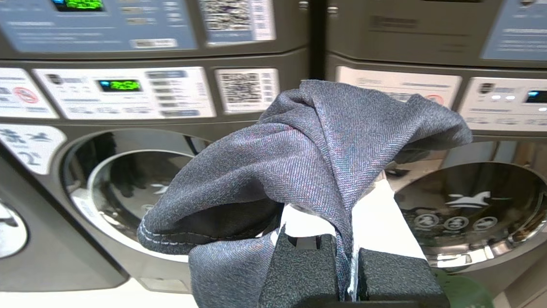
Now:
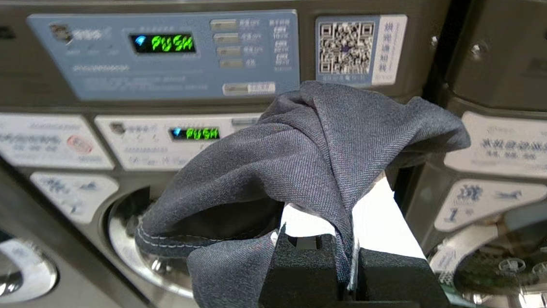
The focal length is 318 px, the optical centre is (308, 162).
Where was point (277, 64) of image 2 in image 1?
[172, 22]
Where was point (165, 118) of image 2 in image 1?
[92, 70]
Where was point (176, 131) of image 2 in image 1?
[104, 83]
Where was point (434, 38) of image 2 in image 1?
[304, 1]
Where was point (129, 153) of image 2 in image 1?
[68, 104]
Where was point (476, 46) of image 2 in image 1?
[333, 7]
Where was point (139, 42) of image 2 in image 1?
[57, 0]
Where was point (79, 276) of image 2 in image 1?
[46, 230]
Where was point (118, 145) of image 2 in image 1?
[58, 96]
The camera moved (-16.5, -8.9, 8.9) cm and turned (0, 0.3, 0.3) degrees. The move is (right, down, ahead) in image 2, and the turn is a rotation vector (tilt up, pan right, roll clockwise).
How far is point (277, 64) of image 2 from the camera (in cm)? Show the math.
Match in image 1: (172, 22)
Lens distortion: small
Without the rotation = (172, 22) rotated by (0, -0.3, -0.3) degrees = (169, 22)
Disparity in x = 169 − 277 = -108 px
Pixels from centre = 169 − 308 = -139 px
Depth = (focal length × move right − pixels from centre × move ahead) ÷ disparity = (318 × (-16.5) − (-139) × 8.9) ÷ (-108) = (-5247 − (-1237.1)) ÷ (-108) = -4009.9 ÷ (-108) = 37.1 cm
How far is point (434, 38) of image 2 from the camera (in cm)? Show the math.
Match in image 1: (304, 1)
Lens distortion: small
Without the rotation = (304, 1) rotated by (0, -0.3, -0.3) degrees = (301, 1)
Disparity in x = 301 − 434 = -133 px
Pixels from centre = 301 − 308 = -7 px
Depth = (focal length × move right − pixels from centre × move ahead) ÷ disparity = (318 × (-16.5) − (-7) × 8.9) ÷ (-133) = (-5247 − (-62.3)) ÷ (-133) = -5184.7 ÷ (-133) = 39.0 cm
